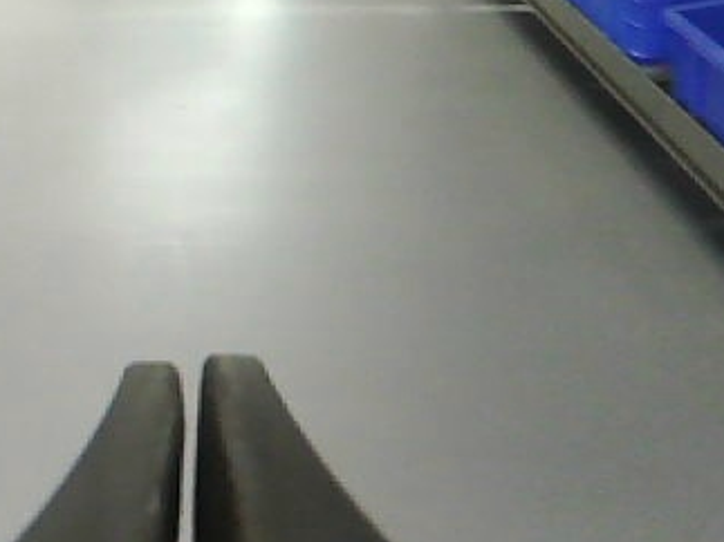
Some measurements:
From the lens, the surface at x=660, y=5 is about 201 cm away.
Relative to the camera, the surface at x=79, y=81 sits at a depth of 239 cm.
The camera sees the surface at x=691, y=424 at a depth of 160 cm.
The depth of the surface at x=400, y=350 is 169 cm.
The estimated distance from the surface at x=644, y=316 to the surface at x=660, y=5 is 58 cm.
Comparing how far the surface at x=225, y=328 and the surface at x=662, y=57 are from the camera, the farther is the surface at x=662, y=57.
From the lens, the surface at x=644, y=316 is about 179 cm away.
